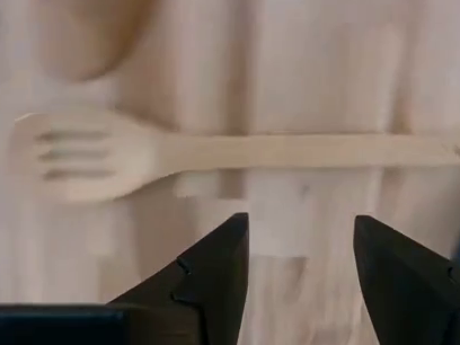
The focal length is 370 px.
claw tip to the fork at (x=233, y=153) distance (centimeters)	13.5
